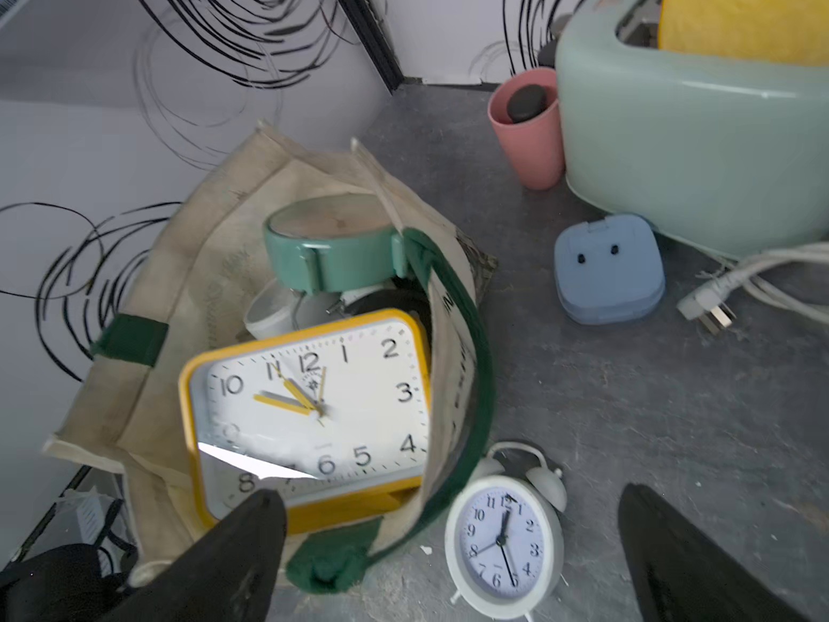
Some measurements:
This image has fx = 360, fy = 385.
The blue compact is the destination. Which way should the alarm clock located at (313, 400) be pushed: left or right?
right
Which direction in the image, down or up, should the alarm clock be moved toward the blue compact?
up
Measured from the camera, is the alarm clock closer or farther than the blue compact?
closer
